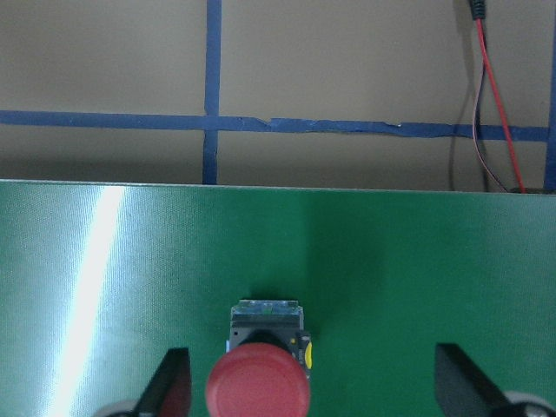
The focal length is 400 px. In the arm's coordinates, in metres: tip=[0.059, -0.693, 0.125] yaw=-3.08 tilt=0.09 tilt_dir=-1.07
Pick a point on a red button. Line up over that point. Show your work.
Red button: pixel (255, 381)
Going straight down, the gripper lands at: (307, 322)
Offset right in the image ≈ -0.022 m
Offset up in the image ≈ -0.012 m
Image right, in the arm's axes = (cos(yaw), sin(yaw)) = (cos(-3.08), sin(-3.08)) = (-0.998, -0.062)
Image up, in the arm's axes = (-sin(yaw), cos(yaw)) = (0.062, -0.998)
Move = offset right × image right + offset up × image up = -0.022 × (-0.998, -0.062) + (-0.012) × (0.062, -0.998) = (0.021, 0.013) m
Goal = tip + move = (0.059, -0.693) + (0.021, 0.013) = (0.080, -0.680) m
Distance to move = √(0.021² + 0.013²) = 0.025 m
Lined up already (within 0.02 m)? 0.025 ≥ 0.02, so no
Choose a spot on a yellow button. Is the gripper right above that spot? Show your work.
Yellow button: pixel (309, 347)
Going straight down, the gripper lands at: (307, 322)
Offset right in the image ≈ 0.001 m
Offset up in the image ≈ -0.013 m
Image right, in the arm's axes = (cos(yaw), sin(yaw)) = (cos(-3.08), sin(-3.08)) = (-0.998, -0.062)
Image up, in the arm's axes = (-sin(yaw), cos(yaw)) = (0.062, -0.998)
Move = offset right × image right + offset up × image up = 0.001 × (-0.998, -0.062) + (-0.013) × (0.062, -0.998) = (-0.002, 0.013) m
Goal = tip + move = (0.059, -0.693) + (-0.002, 0.013) = (0.057, -0.680) m
Distance to move = √((-0.002)² + 0.013²) = 0.013 m
Lined up (within 0.02 m)? 0.013 < 0.02, so yes
